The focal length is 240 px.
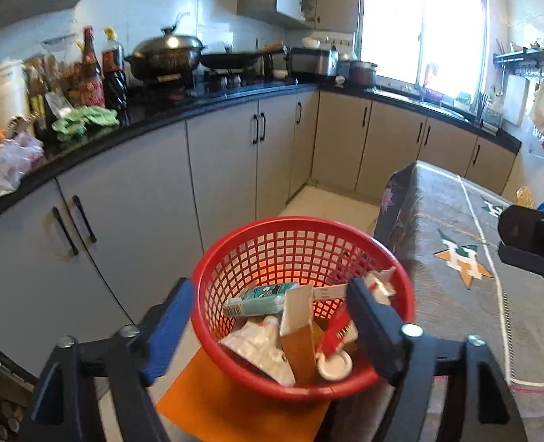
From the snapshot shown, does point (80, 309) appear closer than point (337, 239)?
No

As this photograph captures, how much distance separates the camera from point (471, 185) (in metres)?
0.447

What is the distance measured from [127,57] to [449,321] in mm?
1040

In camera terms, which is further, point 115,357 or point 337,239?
point 337,239

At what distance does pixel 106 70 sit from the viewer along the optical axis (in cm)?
49.7

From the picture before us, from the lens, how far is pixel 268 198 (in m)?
1.300

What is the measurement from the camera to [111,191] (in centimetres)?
47.7

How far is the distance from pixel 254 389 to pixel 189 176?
67.6cm

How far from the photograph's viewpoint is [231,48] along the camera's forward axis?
993 millimetres

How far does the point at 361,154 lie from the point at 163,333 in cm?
165.5

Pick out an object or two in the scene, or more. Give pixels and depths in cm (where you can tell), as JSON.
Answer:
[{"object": "teal carton", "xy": [259, 300], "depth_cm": 21.3}, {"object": "black kitchen counter", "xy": [193, 106], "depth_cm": 61.4}, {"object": "brown cardboard box", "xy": [300, 333], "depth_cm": 16.4}, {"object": "orange stool", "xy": [241, 412]}, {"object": "grey patterned cloth", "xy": [470, 270], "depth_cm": 23.0}, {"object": "red mesh basket", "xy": [300, 254]}]

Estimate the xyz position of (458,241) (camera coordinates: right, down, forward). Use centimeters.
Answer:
(27.0, 3.2, 27.5)

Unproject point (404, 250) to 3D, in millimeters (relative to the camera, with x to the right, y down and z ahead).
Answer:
(172, 38, 281)

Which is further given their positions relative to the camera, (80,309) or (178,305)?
(80,309)

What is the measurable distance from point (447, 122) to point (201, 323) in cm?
161.5

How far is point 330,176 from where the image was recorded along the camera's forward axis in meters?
1.731

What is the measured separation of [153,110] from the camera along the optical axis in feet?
1.831

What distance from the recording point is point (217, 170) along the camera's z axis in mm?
829
